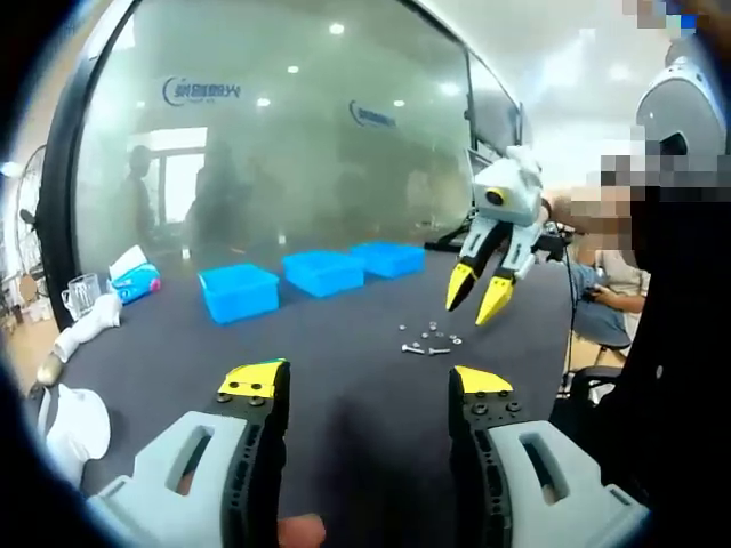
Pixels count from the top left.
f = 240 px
**Question:** What depth does the camera see the point at (383,215) at in cm?
**Answer:** About 94.7 centimeters.

**Question:** Is the separation between the point at (425,230) and the camera under 200 centimeters? (yes/no)
**Answer:** Yes.

**Question:** What distance separates the point at (282,289) from the point at (344,170) in cm?
**Answer:** It's about 50.1 centimeters.

**Question:** Depth comparison between the point at (537,372) and the point at (339,140): which is farther?
**Answer:** The point at (339,140) lies farther out.

**Question:** Now determine: the point at (282,289) or the point at (344,170), which is farther from the camera?
**Answer:** Looks like the point at (344,170).

